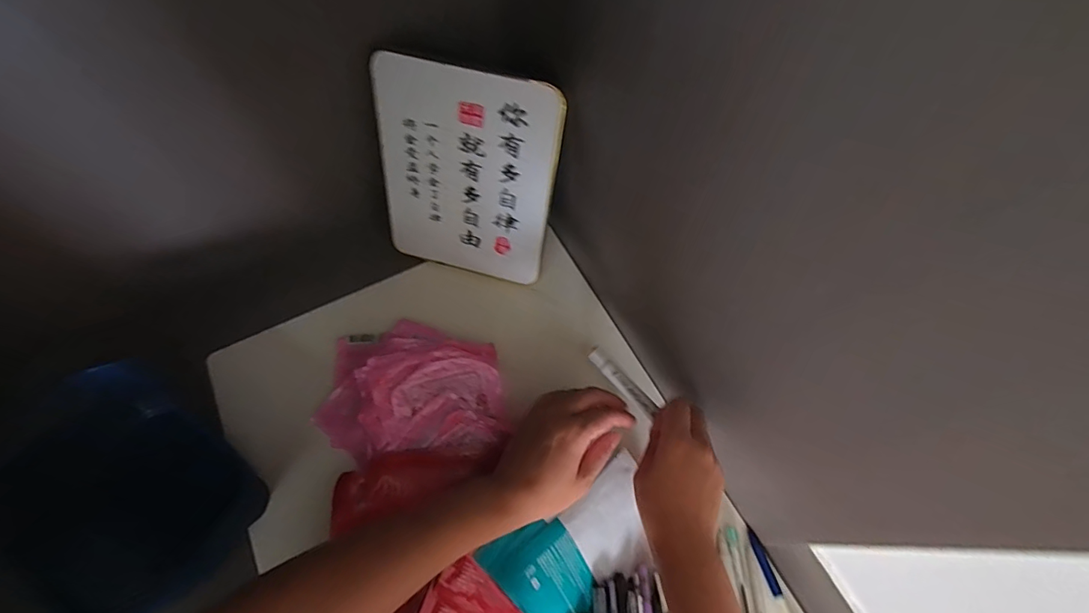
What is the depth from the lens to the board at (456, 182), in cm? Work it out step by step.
Edges: (468, 68), (468, 270)
Real size across the line of sight: about 22.6 cm
Size in pixels = 270 - 68 = 202 px
Focal length: about 470 px
Distance = focal length * real size / size in pixels = 470 * 22.6 / 202 = 52.6 cm
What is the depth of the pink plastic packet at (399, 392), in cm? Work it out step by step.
Edges: (314, 419), (506, 420)
Real size across the line of sight: about 21.5 cm
Size in pixels = sqrt((506 - 314)^2 + (420 - 419)^2) = 192 px
Distance = focal length * real size / size in pixels = 470 * 21.5 / 192 = 52.6 cm
